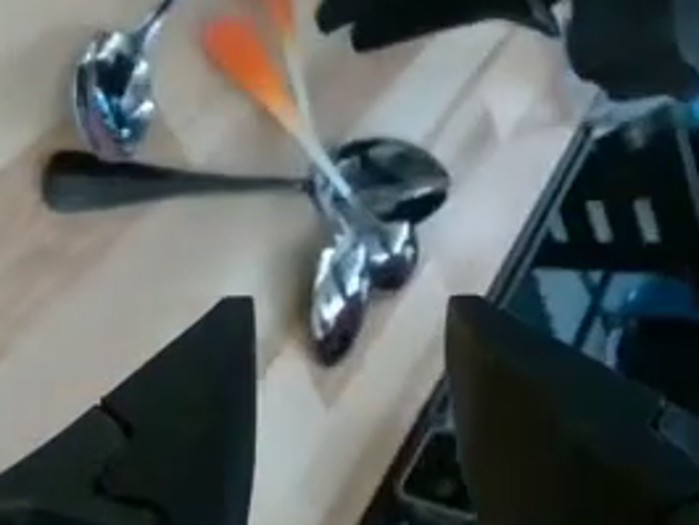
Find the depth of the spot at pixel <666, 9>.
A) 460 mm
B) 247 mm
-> B
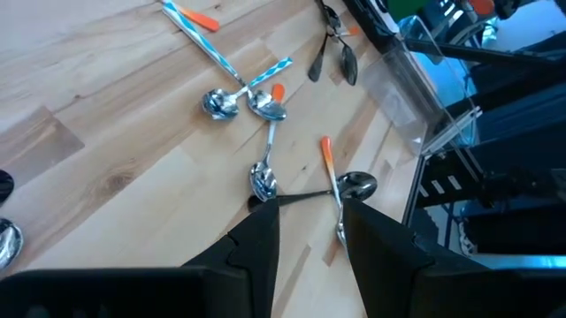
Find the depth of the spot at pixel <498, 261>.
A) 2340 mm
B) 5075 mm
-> A
